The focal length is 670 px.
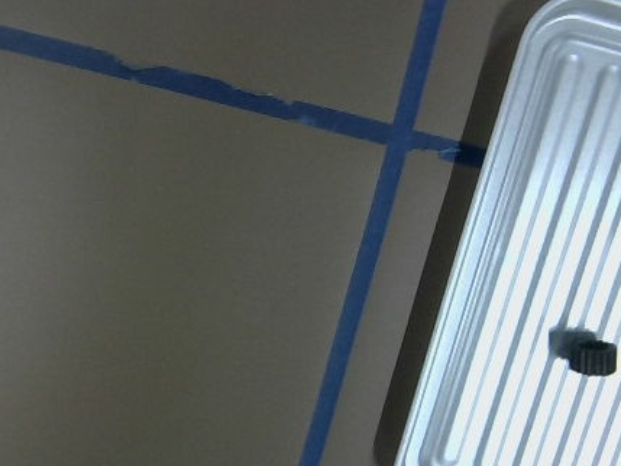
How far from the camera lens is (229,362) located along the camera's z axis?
32.8 cm

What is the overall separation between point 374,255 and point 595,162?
112mm

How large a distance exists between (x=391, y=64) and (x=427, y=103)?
24 millimetres

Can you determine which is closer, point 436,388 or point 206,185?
point 206,185

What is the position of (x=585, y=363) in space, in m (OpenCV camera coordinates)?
(0.131, 0.063, 0.323)

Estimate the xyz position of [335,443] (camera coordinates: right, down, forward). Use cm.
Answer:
(1.2, 10.7, 33.8)

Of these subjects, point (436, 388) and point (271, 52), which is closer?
point (271, 52)

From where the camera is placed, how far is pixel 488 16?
1.012 feet

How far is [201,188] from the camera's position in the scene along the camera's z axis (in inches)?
12.33

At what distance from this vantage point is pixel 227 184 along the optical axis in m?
0.314

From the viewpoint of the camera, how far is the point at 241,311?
324 millimetres

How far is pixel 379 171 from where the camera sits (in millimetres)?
317

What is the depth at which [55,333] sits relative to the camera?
0.321m

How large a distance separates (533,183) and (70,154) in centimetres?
21.6

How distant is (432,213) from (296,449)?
136mm

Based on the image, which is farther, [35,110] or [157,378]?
[157,378]

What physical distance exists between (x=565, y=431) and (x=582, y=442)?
0.44 inches

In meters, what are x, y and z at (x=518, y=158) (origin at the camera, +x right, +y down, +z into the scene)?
(0.097, -0.035, 0.319)

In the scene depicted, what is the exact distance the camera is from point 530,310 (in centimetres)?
33.1

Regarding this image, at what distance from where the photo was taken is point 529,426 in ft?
1.119

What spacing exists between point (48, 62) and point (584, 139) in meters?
0.247
